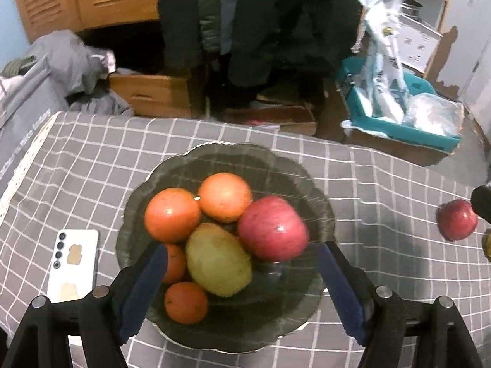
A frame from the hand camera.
Q1. Given that the white phone won't move, must the red apple go left or right to reach it?
A) left
B) right
A1. A

Q2. Is the red apple broader than 4 centimetres?
A) Yes
B) No
A2. A

Q3. Given that the yellow-green fruit at (218, 259) won't move, must the white phone go left or right to reach it?
A) right
B) left
A3. A

